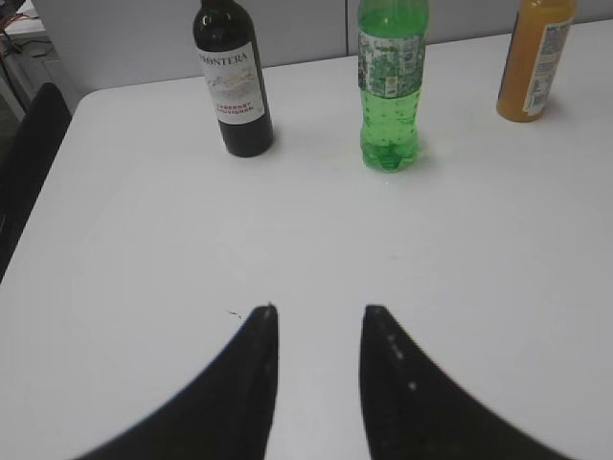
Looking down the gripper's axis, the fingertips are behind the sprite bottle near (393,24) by 34 cm.
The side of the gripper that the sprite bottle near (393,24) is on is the right.
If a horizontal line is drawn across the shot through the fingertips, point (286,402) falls below it.
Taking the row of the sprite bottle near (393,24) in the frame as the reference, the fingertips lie below it.
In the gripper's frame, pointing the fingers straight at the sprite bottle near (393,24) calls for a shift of 7 cm to the right and 8 cm up.
